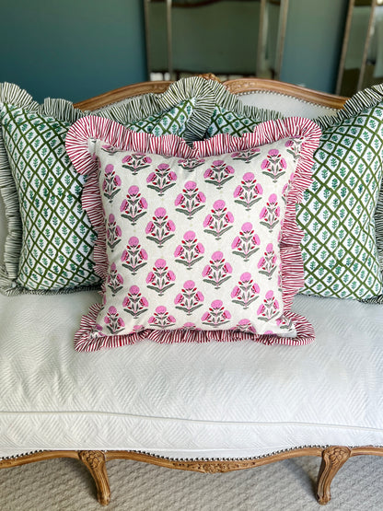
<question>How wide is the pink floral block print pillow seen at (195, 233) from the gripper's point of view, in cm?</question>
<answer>roughly 49.6 cm</answer>
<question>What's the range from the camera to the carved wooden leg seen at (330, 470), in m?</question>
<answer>roughly 1.575 m</answer>
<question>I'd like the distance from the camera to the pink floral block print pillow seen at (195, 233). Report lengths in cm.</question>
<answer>roughly 146.9 cm</answer>
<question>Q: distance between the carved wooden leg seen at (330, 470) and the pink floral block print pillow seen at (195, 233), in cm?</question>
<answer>roughly 69.5 cm</answer>
